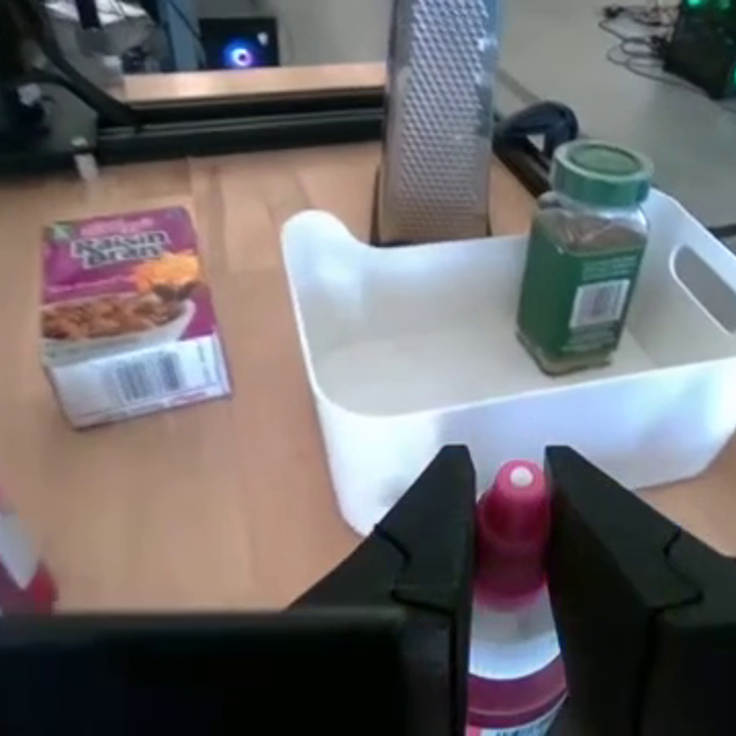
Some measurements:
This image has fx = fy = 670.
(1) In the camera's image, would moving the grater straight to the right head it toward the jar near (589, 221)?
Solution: yes
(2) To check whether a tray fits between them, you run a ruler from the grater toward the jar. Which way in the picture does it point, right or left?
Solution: right
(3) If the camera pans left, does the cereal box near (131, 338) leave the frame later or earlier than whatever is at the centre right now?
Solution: later
